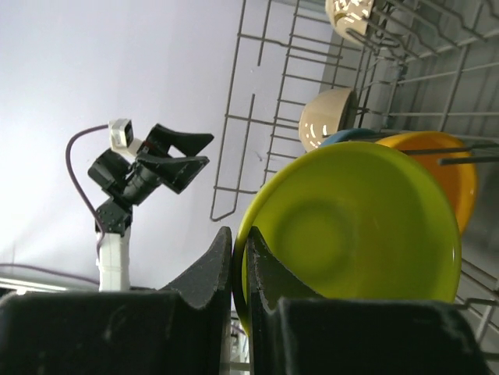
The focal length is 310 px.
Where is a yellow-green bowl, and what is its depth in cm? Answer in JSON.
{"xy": [354, 216], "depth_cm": 17.7}
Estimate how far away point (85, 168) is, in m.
0.958
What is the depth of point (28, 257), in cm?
101.4
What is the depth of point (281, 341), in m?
0.033
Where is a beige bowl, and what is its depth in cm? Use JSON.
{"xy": [330, 113], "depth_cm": 40.1}
